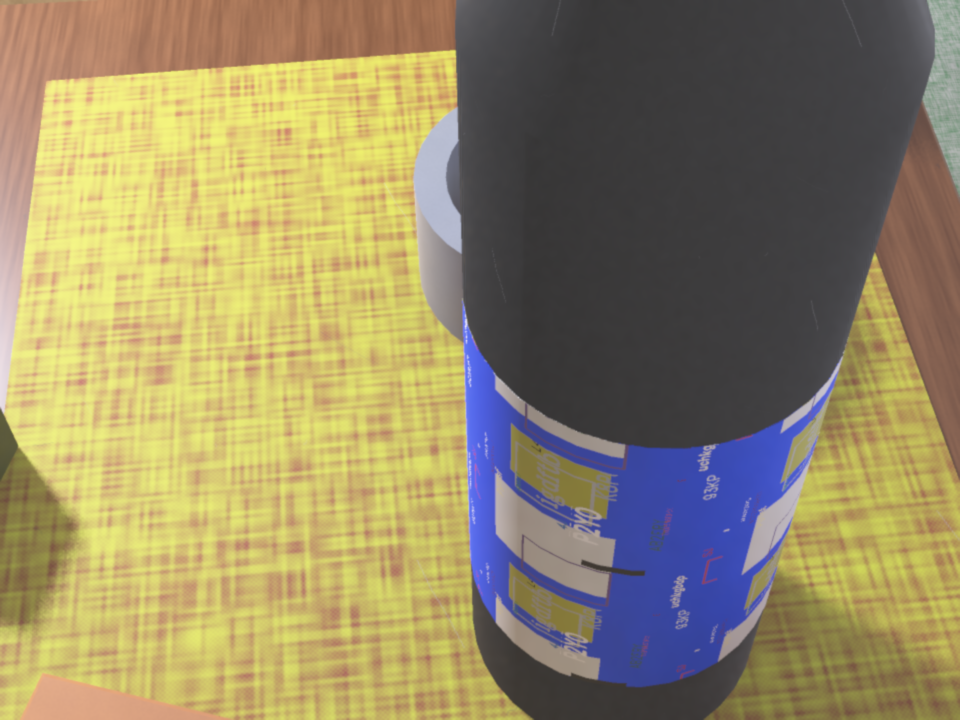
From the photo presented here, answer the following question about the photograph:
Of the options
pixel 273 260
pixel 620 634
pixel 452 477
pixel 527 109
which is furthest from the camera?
pixel 273 260

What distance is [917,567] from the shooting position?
0.454 meters

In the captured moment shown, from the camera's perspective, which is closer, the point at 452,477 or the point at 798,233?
the point at 798,233

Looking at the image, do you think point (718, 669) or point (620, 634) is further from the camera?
point (718, 669)

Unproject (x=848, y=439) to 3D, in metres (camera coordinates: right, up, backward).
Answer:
(0.126, -0.027, -0.485)

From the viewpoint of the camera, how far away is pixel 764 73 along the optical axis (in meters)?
0.228

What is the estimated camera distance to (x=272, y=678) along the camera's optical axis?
433 mm

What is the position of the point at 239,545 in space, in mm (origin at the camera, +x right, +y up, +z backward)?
(-78, -60, -461)

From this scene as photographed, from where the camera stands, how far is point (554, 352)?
28.3 centimetres

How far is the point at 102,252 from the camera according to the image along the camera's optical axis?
1.776ft

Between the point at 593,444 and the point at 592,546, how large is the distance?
1.62 inches

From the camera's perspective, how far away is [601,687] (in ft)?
1.277

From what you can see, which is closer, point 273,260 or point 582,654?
point 582,654

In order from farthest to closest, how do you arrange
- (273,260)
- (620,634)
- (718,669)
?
(273,260), (718,669), (620,634)

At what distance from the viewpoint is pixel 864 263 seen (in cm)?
27.7

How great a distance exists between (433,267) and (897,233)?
0.183 m

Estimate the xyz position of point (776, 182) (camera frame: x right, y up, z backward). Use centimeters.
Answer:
(4.9, 3.0, -23.6)

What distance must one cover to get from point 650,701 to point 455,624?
0.074 metres

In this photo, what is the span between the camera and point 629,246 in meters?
0.250

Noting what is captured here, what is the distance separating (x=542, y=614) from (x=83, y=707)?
127mm

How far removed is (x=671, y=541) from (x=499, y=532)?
51 mm

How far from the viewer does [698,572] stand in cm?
34.0

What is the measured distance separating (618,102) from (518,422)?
0.098 meters
